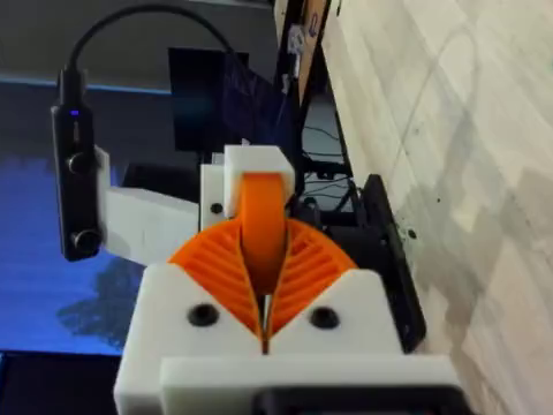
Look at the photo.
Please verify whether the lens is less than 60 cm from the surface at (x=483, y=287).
Yes
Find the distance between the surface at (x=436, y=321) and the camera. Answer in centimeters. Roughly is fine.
Its depth is about 36 cm.
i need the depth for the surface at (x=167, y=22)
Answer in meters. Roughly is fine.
It's 3.30 m away.
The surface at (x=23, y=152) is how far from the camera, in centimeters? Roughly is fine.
282 cm or so.
